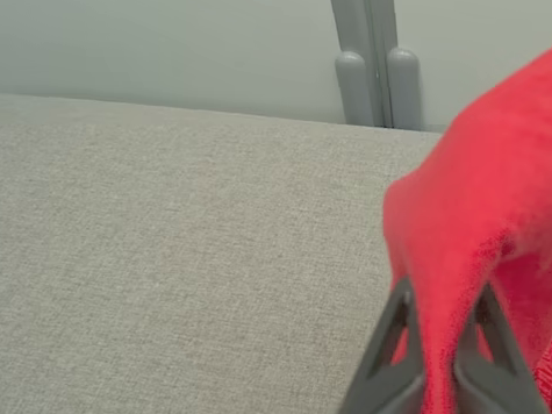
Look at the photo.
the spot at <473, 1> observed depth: 55.9 cm
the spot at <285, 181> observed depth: 38.3 cm
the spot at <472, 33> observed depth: 58.7 cm
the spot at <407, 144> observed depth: 39.2 cm
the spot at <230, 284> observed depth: 33.6 cm
